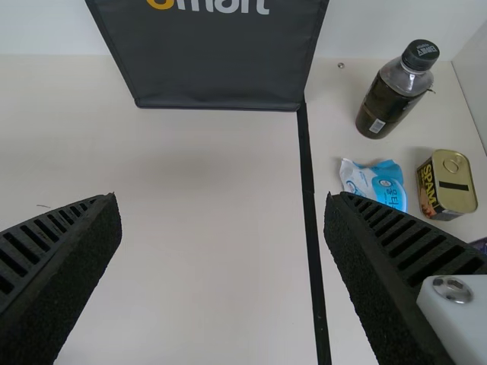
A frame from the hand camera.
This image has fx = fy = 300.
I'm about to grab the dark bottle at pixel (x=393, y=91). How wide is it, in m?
About 0.074 m
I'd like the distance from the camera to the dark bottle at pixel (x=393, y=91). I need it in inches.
About 16.9 in
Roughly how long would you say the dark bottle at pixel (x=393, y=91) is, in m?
About 0.170 m
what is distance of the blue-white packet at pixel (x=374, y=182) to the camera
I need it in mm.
About 432 mm
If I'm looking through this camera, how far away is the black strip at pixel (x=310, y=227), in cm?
About 45.5 cm
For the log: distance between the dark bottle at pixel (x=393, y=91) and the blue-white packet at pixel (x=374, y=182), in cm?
About 13.5 cm
